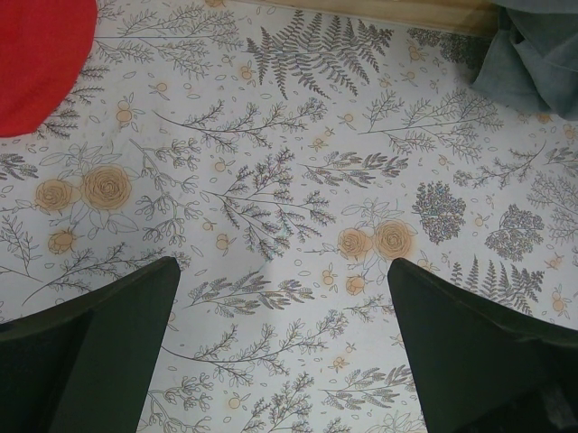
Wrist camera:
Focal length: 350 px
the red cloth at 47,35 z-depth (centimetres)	27.6
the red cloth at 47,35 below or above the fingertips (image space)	above
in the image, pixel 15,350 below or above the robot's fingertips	below
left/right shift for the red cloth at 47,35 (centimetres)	19.0 left
